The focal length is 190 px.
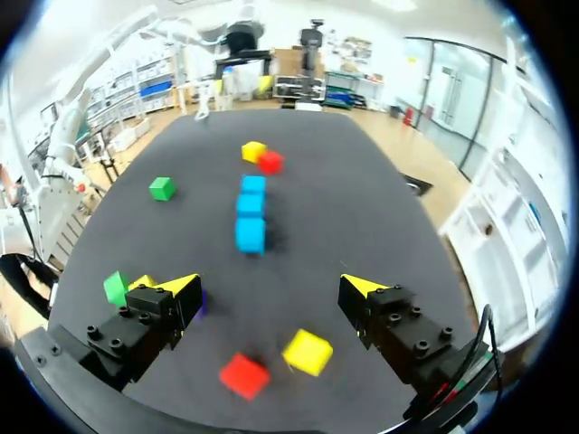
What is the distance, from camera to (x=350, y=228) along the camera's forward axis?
26.1 cm

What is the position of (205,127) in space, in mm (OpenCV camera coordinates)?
(-221, -259, 524)

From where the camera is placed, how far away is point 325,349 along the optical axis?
0.419 ft

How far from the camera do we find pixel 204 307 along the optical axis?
0.177 meters

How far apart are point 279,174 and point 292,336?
0.872 ft

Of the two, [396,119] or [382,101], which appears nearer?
[396,119]

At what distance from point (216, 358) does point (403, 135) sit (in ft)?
12.569

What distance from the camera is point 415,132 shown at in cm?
301.8

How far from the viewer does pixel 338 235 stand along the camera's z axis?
0.825 ft

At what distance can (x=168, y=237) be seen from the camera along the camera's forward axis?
0.240 metres

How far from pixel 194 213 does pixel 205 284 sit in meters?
0.118

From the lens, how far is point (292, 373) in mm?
133

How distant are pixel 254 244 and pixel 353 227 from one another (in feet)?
0.470

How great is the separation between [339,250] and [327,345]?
129mm

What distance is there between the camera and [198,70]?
3.217 metres

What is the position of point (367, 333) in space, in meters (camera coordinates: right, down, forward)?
(0.040, 0.055, 0.066)

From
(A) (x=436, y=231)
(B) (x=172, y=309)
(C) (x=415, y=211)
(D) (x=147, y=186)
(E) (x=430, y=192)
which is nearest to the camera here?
(B) (x=172, y=309)

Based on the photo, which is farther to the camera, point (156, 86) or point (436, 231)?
point (156, 86)

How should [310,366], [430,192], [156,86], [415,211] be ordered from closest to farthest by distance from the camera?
[310,366], [415,211], [430,192], [156,86]

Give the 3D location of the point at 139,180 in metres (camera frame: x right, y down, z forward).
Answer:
(-0.300, -0.066, 0.335)

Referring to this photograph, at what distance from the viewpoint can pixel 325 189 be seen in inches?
12.54

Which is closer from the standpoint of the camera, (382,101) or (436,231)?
(436,231)

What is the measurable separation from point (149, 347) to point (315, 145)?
46.3 cm
